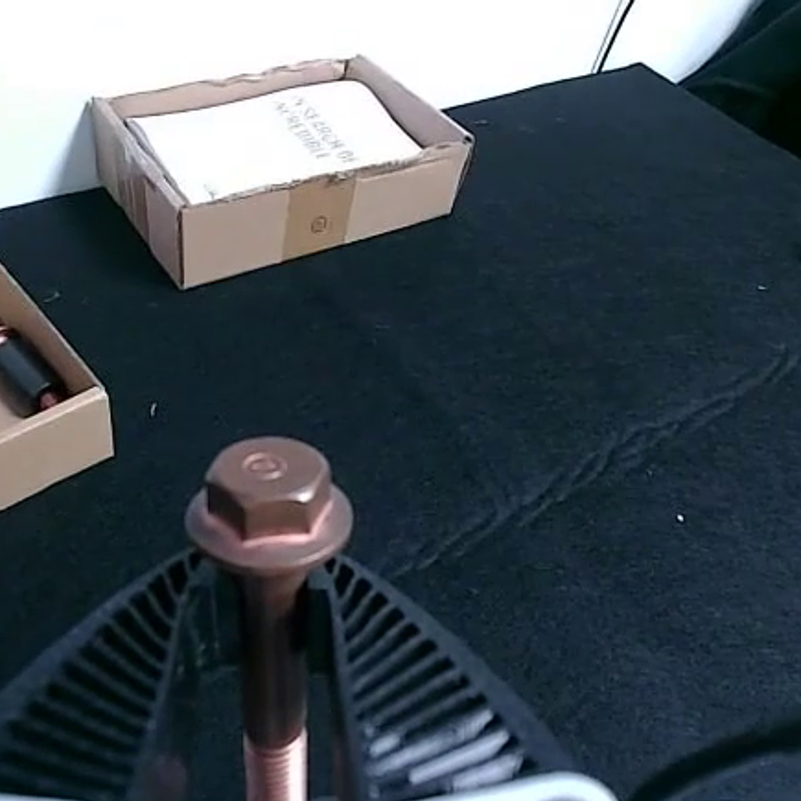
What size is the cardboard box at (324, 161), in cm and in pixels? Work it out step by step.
Actual size ~ 18.8 cm
Endpoints: (112, 198), (469, 137)
Size in the image = sqrt((469 - 112)**2 + (198 - 137)**2) = 362 px
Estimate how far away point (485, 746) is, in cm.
8.6
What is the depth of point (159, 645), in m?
0.099
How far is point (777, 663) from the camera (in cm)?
32.3
